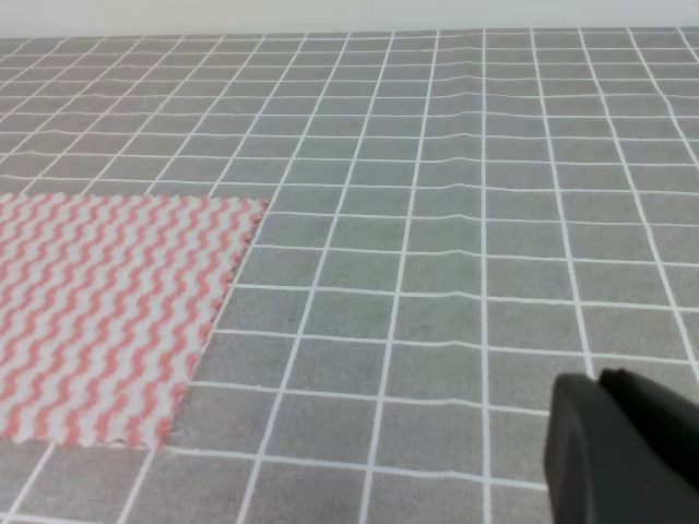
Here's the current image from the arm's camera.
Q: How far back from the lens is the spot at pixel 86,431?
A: 30.3 cm
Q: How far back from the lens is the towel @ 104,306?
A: 37.7 cm
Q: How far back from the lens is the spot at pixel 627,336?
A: 32.8 cm
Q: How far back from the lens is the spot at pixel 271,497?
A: 26.8 cm
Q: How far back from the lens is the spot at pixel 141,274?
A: 39.7 cm
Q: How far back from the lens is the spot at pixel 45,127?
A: 58.6 cm
